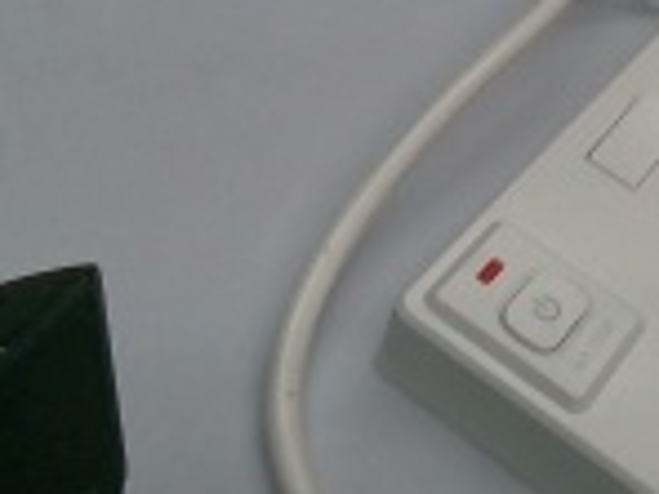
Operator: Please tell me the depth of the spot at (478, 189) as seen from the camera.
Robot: 240 millimetres, roughly.
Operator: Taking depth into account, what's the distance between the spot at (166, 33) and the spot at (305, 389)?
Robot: About 106 millimetres apart.
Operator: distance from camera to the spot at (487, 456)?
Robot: Looks like 198 millimetres.
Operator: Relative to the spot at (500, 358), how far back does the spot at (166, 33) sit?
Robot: 75 millimetres, approximately.
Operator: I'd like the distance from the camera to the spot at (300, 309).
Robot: Estimated at 204 millimetres.
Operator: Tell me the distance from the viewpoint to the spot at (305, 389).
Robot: It's 204 millimetres away.
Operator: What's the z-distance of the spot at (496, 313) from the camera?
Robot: Close to 187 millimetres.
